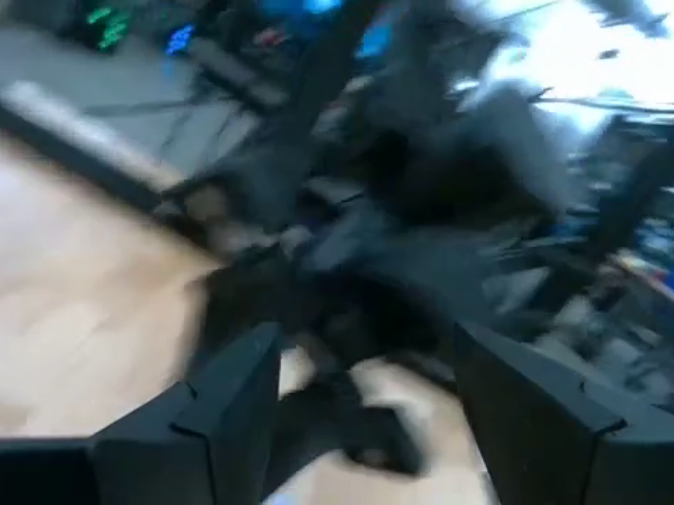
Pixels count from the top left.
Input: Range to pixel column 218, row 425?
A. 38 millimetres
B. 15 millimetres
C. 24 millimetres
D. 61 millimetres
Output: D
Input: which is nearer, pixel column 619, row 73 or pixel column 129, row 263
A. pixel column 129, row 263
B. pixel column 619, row 73
Output: A
Input: Is pixel column 240, row 449 less than 39 millimetres out from the lens?
A. Yes
B. No
Output: B
Input: Estimate the distance between the camera and pixel column 590, row 335.
A. 2704 millimetres
B. 4080 millimetres
C. 1792 millimetres
D. 6156 millimetres
Output: B
Input: what is distance of pixel column 558, row 428 to the camera
A. 66 millimetres
B. 33 millimetres
C. 133 millimetres
Output: A
Input: what depth is pixel column 249, row 382 at
A. 155 millimetres
B. 19 millimetres
C. 76 millimetres
D. 38 millimetres
Output: C
Input: Estimate the true distance between pixel column 590, row 335 and pixel column 619, row 73.
A. 1257 millimetres
B. 6625 millimetres
C. 2187 millimetres
D. 3807 millimetres
Output: C
